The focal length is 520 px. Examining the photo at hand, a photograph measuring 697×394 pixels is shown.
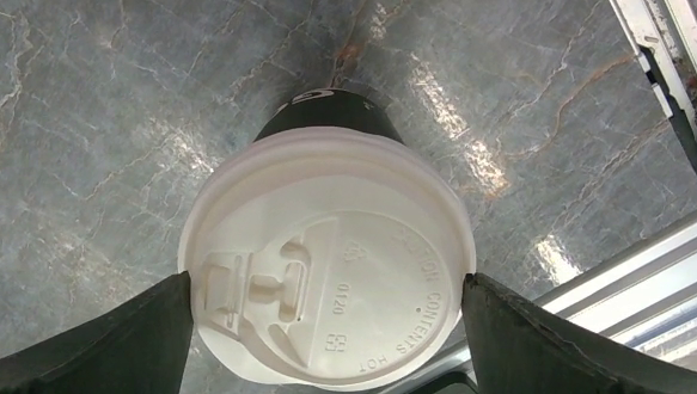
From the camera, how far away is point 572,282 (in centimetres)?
29.4

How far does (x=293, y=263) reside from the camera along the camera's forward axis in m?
0.139

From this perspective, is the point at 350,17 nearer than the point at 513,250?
Yes

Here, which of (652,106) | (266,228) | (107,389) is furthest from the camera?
(652,106)

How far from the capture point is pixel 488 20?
0.230m

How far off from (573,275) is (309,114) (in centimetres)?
18.7

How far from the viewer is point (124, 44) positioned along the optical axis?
22.9cm

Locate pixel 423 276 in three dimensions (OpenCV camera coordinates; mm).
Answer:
(21, 22, 142)

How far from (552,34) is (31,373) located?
0.231 meters

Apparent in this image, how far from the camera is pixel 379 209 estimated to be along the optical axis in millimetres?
134

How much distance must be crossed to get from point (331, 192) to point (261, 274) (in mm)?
30

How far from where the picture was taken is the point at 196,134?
0.248 m

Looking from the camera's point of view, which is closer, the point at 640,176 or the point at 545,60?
the point at 545,60

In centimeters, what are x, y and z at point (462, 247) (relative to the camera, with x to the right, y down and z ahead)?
(3.2, 1.4, 14.6)

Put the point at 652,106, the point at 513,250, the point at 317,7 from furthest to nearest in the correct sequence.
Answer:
1. the point at 513,250
2. the point at 652,106
3. the point at 317,7

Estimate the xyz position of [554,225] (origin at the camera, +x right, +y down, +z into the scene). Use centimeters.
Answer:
(10.9, 1.5, 27.6)

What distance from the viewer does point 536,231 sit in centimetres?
27.8

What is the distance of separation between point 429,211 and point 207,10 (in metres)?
0.145

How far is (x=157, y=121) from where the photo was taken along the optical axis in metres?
0.245

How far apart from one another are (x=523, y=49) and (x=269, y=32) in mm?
112

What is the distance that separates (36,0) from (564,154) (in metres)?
0.251

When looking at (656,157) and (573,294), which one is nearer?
(656,157)

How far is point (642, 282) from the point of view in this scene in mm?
294
